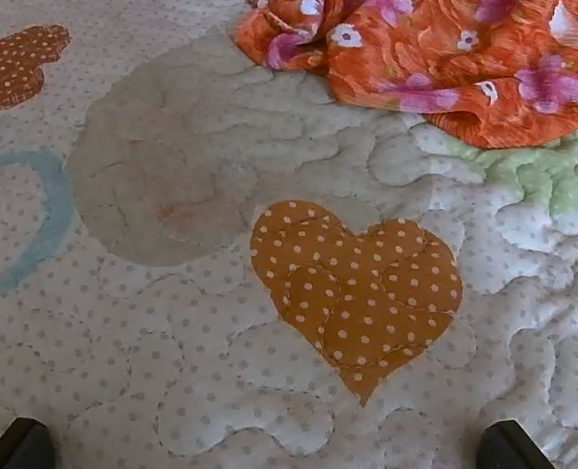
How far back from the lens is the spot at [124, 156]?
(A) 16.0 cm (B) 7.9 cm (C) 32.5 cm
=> A
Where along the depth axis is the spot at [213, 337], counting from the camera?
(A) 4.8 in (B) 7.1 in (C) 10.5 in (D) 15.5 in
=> A
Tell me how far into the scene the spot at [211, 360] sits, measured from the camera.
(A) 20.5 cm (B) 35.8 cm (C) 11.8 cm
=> C
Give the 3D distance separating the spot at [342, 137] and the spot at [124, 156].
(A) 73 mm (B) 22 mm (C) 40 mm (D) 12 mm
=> A
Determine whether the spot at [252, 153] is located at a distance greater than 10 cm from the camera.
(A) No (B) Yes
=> B
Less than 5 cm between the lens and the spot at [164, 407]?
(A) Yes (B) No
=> B
